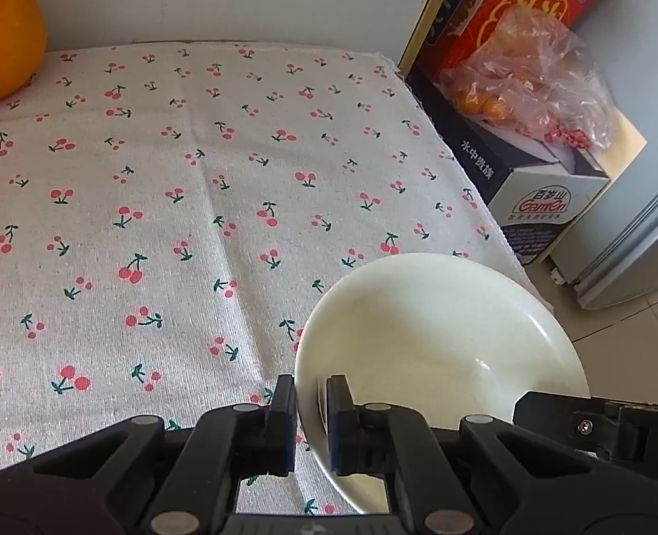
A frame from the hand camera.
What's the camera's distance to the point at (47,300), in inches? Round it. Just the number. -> 7
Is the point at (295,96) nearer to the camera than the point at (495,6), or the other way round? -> point at (295,96)
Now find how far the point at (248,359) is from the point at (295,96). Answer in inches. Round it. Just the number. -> 8
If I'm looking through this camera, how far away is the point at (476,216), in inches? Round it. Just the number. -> 11
